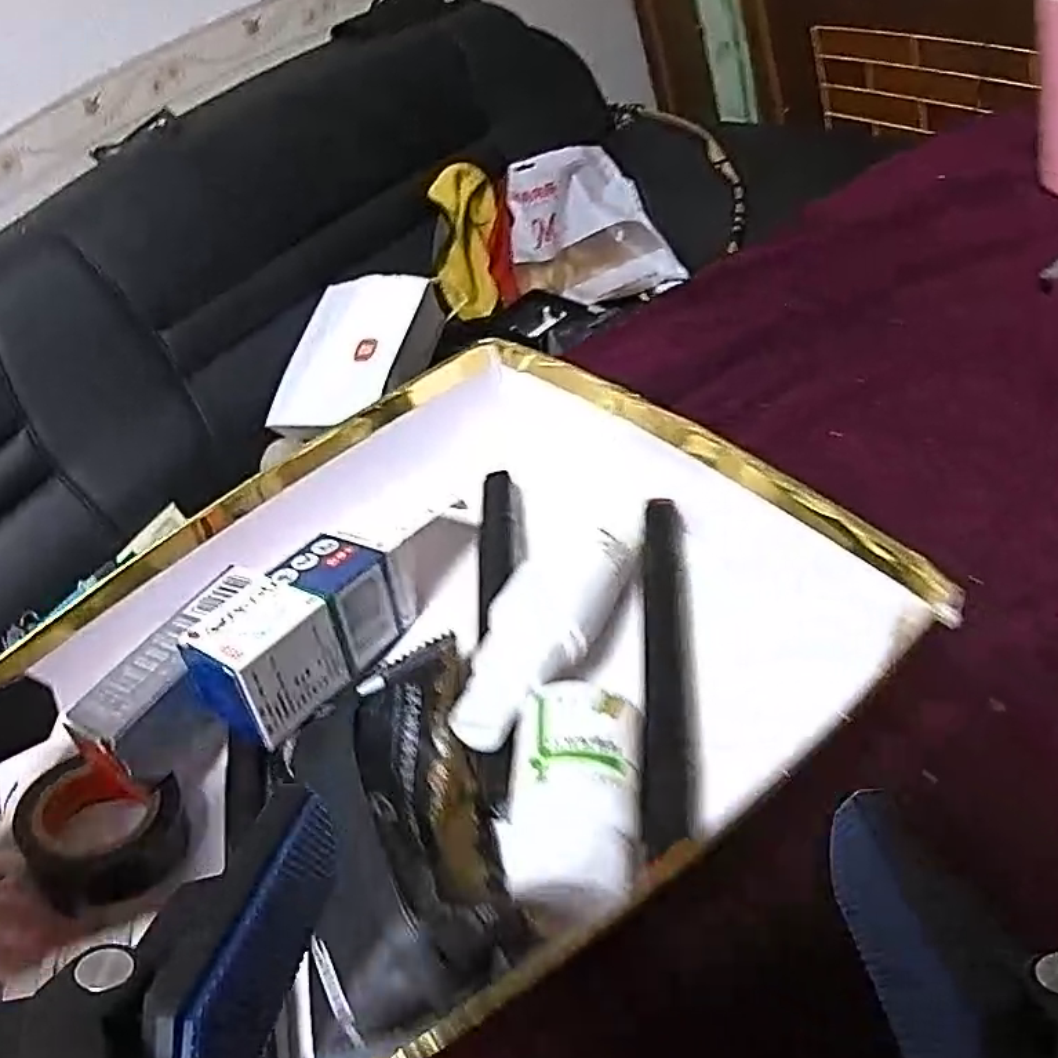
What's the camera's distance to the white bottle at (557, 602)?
255 millimetres
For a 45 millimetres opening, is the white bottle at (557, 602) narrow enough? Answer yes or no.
yes
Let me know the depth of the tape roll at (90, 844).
225 millimetres
